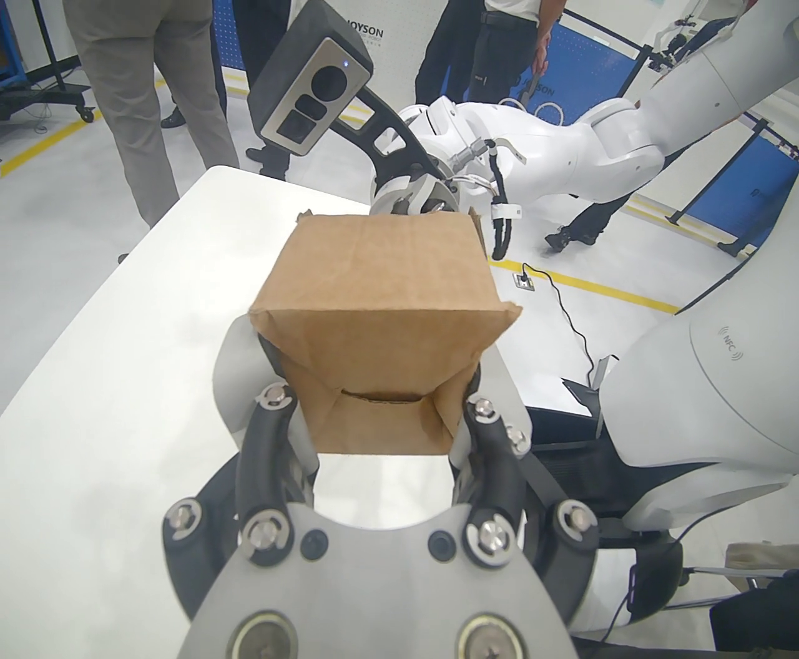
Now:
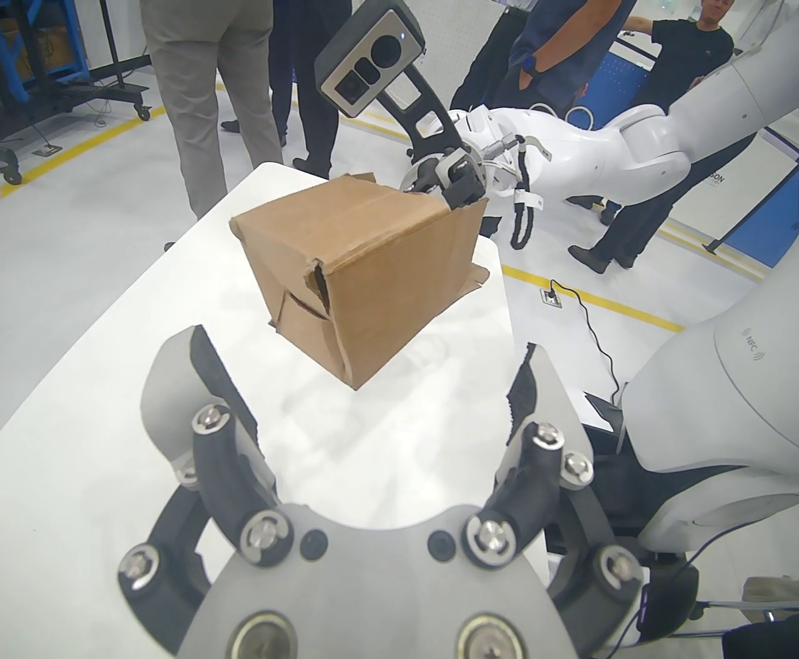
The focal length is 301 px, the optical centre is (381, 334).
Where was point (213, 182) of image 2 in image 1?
[162, 187]
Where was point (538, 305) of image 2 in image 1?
[512, 290]
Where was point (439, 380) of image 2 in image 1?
hidden
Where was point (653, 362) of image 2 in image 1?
[629, 356]
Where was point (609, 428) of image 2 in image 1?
[587, 413]
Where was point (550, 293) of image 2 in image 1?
[523, 277]
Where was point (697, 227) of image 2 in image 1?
[660, 200]
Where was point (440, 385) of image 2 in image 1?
hidden
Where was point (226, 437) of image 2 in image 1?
on the gripper
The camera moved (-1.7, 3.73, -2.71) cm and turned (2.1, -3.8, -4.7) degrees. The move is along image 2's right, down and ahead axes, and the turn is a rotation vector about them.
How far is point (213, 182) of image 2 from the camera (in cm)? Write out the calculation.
Same point in image 1: (162, 187)
Lens distortion: too large to triangulate
Estimated depth ≈ 97.8 cm
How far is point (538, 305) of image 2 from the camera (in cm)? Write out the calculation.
Same point in image 1: (512, 290)
Lens distortion: small
With the camera's turn undone = (512, 290) rotated by (-2.1, 3.8, 4.7) degrees = (539, 312)
Parallax in y = 312 - 305 = 7 px, too small to triangulate
Estimated depth ≈ 164.8 cm
